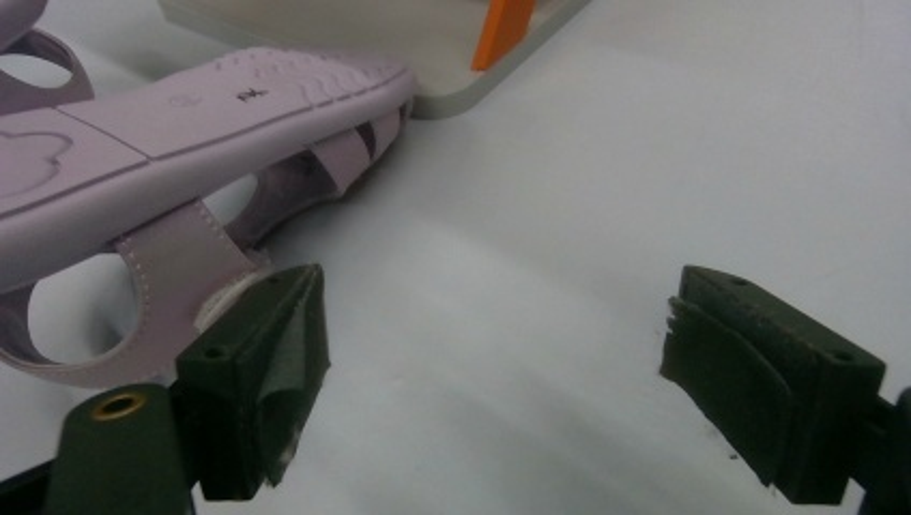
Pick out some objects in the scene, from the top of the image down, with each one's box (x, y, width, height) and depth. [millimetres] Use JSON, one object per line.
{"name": "orange plastic object", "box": [473, 0, 62, 71], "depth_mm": 213}
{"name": "beige plastic tray", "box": [159, 0, 430, 118], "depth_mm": 246}
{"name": "pink sandal", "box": [0, 47, 415, 341], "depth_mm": 111}

